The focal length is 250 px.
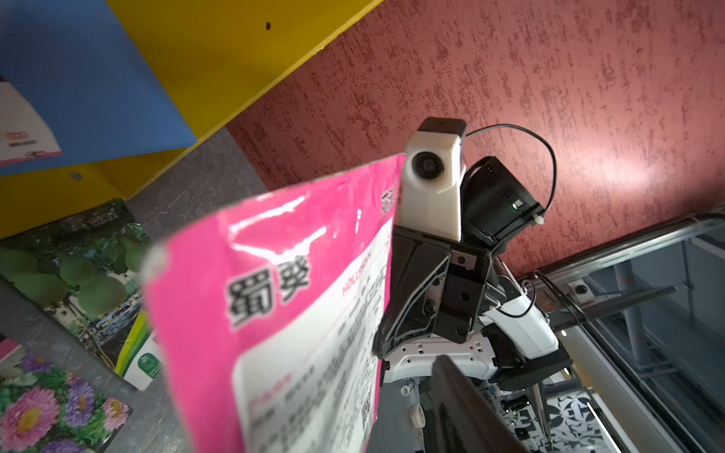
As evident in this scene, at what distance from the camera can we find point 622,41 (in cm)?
49.0

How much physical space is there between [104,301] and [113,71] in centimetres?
20.9

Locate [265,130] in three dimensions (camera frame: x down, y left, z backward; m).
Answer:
(-0.215, 0.231, -0.622)

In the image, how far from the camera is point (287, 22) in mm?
226

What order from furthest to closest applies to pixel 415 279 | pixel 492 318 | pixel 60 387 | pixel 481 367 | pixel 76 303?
pixel 481 367 > pixel 492 318 > pixel 76 303 > pixel 60 387 > pixel 415 279

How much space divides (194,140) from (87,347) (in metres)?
0.211

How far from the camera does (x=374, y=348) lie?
0.428 ft

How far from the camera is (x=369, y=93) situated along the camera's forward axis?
0.568 metres

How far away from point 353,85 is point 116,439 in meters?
0.614

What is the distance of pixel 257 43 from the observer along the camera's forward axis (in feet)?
0.771

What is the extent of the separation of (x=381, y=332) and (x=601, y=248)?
2.648 ft

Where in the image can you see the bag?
(274, 313)

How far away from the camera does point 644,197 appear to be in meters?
0.606

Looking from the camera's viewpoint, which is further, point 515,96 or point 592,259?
point 592,259

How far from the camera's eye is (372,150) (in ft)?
2.027

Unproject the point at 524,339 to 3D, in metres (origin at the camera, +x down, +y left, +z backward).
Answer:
(0.154, -0.236, -0.364)

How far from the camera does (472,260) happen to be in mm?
192

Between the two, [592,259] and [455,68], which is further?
[592,259]
